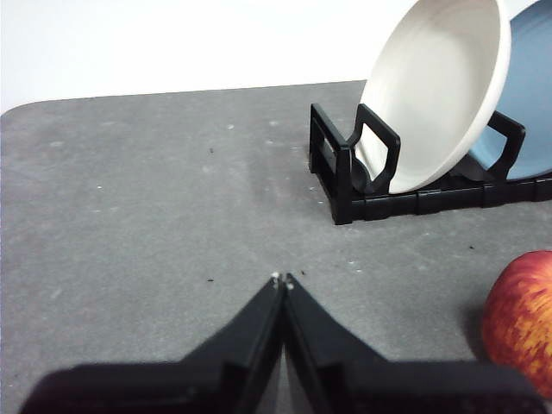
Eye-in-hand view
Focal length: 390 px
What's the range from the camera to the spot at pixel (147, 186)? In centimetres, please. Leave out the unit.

43.6

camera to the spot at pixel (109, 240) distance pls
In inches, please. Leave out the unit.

13.9

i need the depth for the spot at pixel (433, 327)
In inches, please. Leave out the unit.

10.4

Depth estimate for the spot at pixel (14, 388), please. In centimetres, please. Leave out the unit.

23.0

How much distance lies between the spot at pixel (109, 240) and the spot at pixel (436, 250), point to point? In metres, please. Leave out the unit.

0.287

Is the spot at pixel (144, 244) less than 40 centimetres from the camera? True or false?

True

